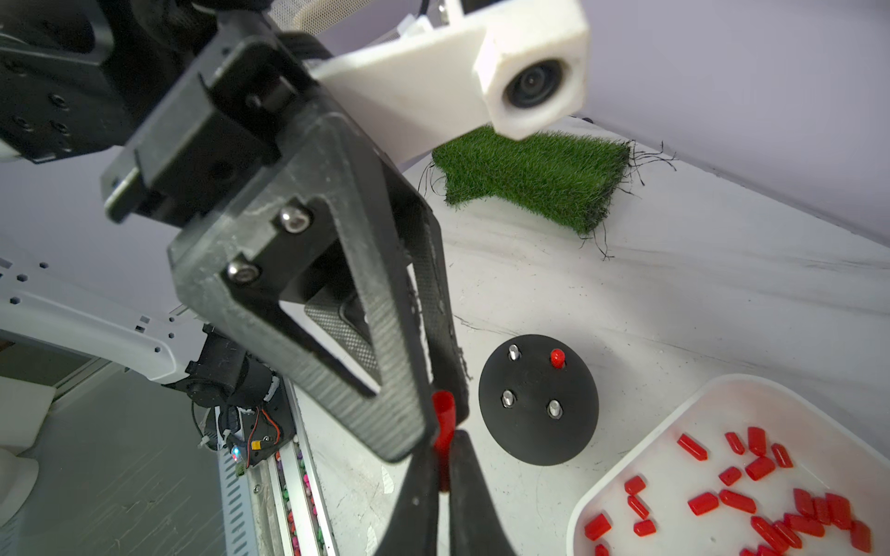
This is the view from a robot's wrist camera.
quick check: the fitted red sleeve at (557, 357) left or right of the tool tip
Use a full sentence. To reach the fitted red sleeve at (557, 357), the hand has to go right.
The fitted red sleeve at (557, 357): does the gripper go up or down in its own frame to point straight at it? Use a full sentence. In the gripper's frame, pointing straight at the fitted red sleeve at (557, 357) requires the gripper to move down.
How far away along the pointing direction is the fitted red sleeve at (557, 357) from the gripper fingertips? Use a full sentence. The fitted red sleeve at (557, 357) lies ahead of the gripper tips, along the gripper axis, by 16 cm.
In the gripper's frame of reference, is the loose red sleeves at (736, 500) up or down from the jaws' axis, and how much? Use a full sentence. The up/down offset of the loose red sleeves at (736, 500) from the tool axis, in the gripper's frame, is 21 cm down.
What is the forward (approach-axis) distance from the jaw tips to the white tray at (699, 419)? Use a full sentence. The forward offset of the white tray at (699, 419) from the gripper's fingertips along the gripper's axis is 17 cm.
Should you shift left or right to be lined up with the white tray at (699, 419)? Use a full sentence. The side of the gripper that the white tray at (699, 419) is on is the right.
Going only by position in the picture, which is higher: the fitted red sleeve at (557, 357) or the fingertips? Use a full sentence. In the picture, the fitted red sleeve at (557, 357) appears higher than the fingertips.
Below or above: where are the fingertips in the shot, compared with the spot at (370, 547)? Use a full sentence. In the shot, the fingertips are above the spot at (370, 547).
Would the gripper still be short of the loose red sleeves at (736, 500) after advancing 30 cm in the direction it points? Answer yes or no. No
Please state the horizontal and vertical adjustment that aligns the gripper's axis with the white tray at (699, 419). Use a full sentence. The alignment correction needed for the white tray at (699, 419) in the end effector's frame is 27 cm right and 19 cm down.
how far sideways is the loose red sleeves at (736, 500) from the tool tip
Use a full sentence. To be in line with the loose red sleeves at (736, 500), the fingertips should slide 27 cm right.
